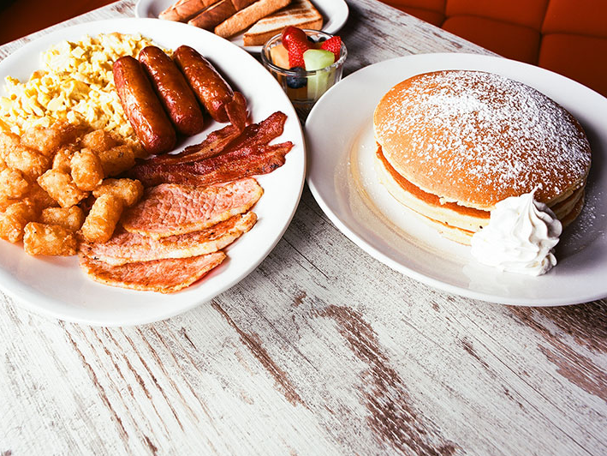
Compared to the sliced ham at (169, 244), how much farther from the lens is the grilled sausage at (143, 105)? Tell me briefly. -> Looks like 88 mm.
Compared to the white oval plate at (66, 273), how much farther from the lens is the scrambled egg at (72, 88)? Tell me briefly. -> Looks like 153 mm.
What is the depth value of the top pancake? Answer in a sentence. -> That's 545 mm.
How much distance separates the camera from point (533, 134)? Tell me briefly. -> Roughly 545 mm from the viewpoint.
